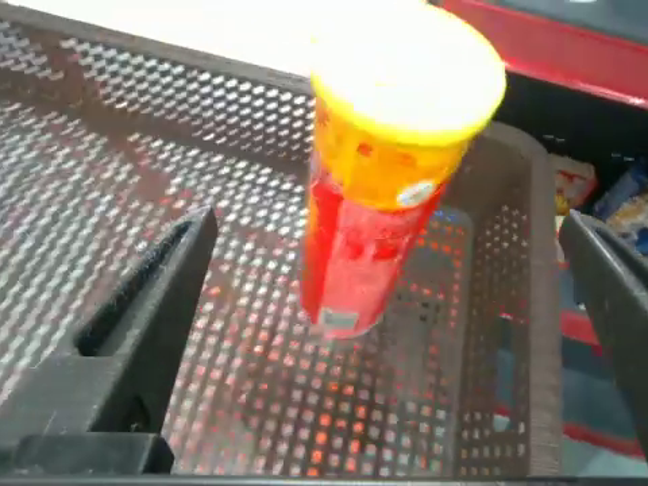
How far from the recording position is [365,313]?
0.909 ft

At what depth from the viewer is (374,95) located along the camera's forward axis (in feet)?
0.472

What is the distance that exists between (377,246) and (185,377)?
0.170m

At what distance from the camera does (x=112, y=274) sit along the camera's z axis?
0.323 m

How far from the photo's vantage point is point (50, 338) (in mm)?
301

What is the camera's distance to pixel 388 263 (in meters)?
0.219

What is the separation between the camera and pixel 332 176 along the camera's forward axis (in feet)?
0.562

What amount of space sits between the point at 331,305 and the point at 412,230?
0.293 ft

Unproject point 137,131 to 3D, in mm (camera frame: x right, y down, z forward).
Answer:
(-159, -95, 389)

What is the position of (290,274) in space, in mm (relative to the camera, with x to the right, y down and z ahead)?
(-24, 24, 335)

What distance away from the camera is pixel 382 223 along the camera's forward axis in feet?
0.604

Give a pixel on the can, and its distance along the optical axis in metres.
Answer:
(374, 231), 0.190 metres

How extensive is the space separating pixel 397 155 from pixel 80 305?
0.263 metres

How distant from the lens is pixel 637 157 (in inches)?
24.98
